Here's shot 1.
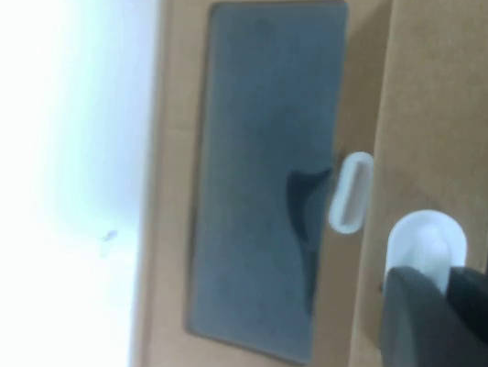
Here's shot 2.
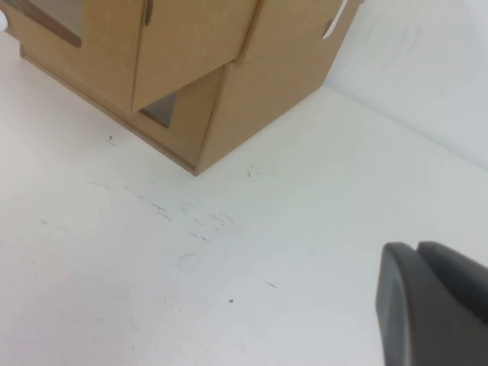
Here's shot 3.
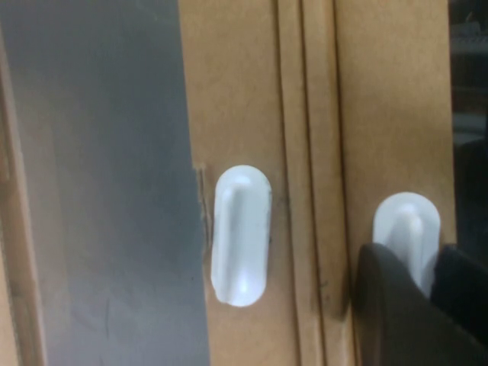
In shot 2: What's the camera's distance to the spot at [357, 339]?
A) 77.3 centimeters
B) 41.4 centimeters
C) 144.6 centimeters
B

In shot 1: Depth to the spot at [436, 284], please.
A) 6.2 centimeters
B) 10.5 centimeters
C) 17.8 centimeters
B

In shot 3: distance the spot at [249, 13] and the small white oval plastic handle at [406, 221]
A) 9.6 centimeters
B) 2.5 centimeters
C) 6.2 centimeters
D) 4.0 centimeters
C

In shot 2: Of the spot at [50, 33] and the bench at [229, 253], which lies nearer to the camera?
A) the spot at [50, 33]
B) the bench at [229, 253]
A

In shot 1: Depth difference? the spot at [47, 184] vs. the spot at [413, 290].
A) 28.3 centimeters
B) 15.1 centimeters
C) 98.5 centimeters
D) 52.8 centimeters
B

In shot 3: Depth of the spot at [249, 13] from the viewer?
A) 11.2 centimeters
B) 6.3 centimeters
A

